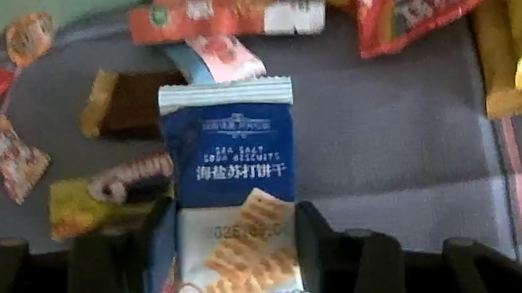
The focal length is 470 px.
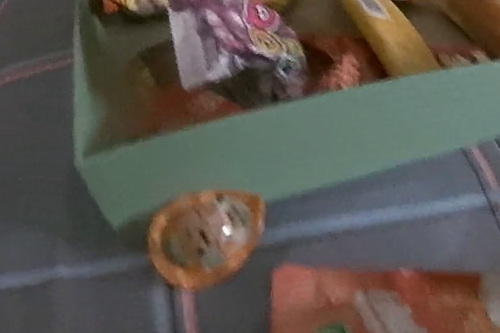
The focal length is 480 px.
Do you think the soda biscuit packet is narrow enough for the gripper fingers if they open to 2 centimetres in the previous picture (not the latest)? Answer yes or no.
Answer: No
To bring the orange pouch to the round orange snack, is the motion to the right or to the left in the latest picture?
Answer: Left
